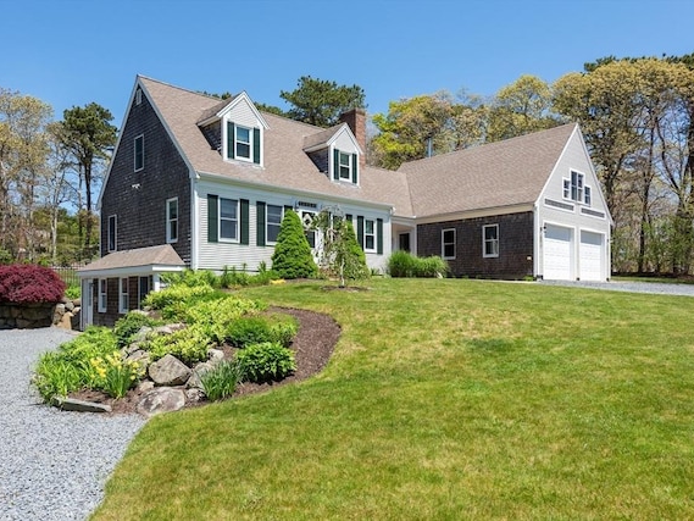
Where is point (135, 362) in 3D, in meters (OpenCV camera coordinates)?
(-3.39, 1.65, 8.36)

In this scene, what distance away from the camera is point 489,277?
23962 millimetres

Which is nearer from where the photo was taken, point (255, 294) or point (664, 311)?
point (664, 311)

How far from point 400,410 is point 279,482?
2.13 m

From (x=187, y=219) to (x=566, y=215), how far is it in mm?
17042

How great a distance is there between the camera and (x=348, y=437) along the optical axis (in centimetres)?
558

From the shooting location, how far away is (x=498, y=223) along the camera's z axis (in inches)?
937

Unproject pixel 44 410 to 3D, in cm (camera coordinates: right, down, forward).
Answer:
(-444, 220, 761)

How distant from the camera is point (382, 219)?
23891 mm

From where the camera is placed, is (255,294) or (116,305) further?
(116,305)

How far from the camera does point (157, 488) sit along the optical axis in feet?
15.3

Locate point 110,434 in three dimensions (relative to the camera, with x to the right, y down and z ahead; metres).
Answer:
(-2.93, 2.16, 6.44)

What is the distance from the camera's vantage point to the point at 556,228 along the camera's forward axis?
23999 mm

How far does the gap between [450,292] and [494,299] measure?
1526 mm

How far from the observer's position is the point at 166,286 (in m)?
16.8

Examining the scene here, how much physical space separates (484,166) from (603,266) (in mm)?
7881

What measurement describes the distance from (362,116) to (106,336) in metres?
18.8

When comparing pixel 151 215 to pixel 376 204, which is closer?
pixel 151 215

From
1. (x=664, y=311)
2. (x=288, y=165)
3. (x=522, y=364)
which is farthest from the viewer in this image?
(x=288, y=165)

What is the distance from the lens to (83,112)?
3900 centimetres

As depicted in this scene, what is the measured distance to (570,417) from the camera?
5.81 metres

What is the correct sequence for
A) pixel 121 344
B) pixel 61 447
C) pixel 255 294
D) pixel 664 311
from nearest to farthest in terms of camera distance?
pixel 61 447, pixel 121 344, pixel 664 311, pixel 255 294

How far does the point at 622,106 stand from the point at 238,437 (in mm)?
36762
